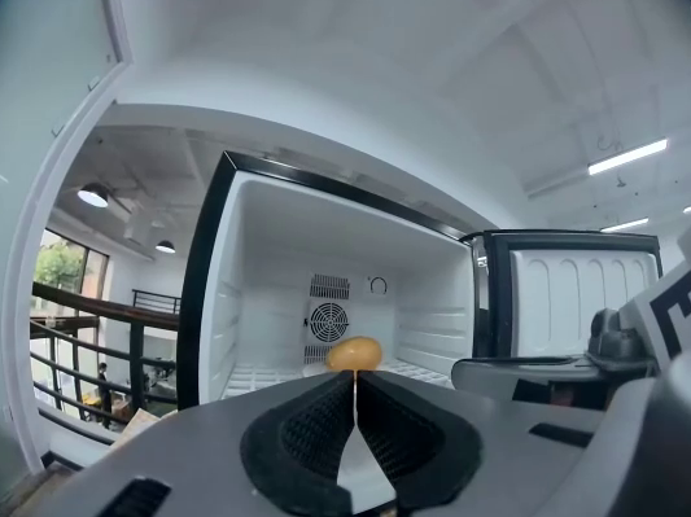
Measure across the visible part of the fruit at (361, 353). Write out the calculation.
Real size ≈ 8.1 cm
Opposite edges: (328, 353), (381, 353)
Apparent size = 381 − 328 = 53 px
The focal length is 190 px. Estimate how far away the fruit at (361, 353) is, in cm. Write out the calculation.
Depth = focal length × real size ÷ apparent size = 190 × 8.1 ÷ 53 = 29.0 cm
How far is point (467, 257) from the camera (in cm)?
33.0
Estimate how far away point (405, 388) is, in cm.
8.6
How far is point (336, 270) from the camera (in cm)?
43.4
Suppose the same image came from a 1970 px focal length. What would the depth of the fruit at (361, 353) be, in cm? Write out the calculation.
Depth = focal length × real size ÷ apparent size = 1970 × 8.1 ÷ 53 = 301.1 cm
